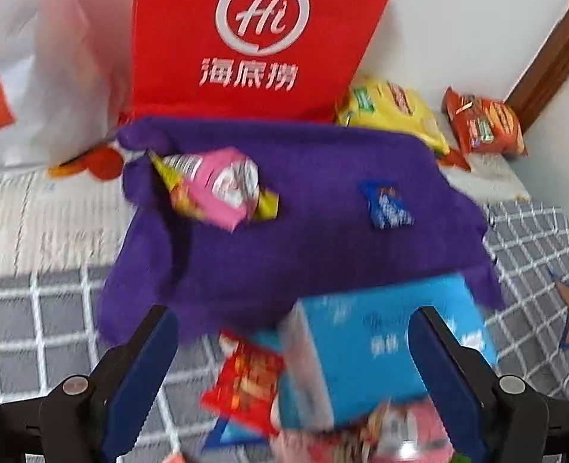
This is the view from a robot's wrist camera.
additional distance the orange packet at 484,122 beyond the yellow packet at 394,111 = 0.08 m.
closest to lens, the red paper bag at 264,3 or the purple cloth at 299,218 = The red paper bag.
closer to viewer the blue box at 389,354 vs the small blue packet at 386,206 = The blue box.
